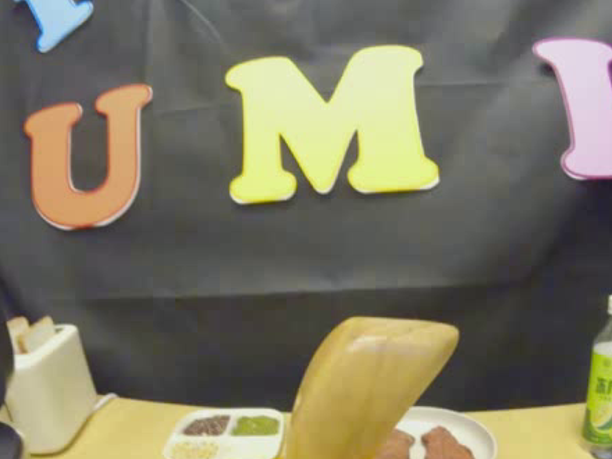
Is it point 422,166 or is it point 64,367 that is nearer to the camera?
point 64,367

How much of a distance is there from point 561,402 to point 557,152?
19.99 inches

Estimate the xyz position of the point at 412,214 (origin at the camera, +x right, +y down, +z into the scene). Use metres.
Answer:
(0.177, -0.030, 0.730)

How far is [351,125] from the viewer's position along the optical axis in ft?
2.518

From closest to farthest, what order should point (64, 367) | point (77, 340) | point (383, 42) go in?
1. point (64, 367)
2. point (77, 340)
3. point (383, 42)

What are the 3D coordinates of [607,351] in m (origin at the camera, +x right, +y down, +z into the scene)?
(0.353, 0.148, 0.416)

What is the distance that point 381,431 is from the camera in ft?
0.302

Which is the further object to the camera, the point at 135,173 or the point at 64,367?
the point at 135,173

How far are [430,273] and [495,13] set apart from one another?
0.593 m

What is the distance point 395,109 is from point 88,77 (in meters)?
0.627

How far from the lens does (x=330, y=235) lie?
75.4 centimetres

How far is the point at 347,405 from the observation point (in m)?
0.090

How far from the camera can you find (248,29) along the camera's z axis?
2.613 ft

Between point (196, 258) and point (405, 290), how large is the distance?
370mm

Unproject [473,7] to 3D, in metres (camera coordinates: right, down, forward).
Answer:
(0.319, -0.507, 0.733)

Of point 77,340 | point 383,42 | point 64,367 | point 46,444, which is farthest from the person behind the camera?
point 383,42

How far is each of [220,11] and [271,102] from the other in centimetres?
26.6

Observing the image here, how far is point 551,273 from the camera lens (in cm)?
67.1

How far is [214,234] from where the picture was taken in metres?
0.781

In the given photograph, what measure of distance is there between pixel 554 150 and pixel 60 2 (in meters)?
1.126

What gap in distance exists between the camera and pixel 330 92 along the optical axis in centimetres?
77.9

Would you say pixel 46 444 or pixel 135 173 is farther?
pixel 135 173

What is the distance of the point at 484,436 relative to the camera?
1.523 ft
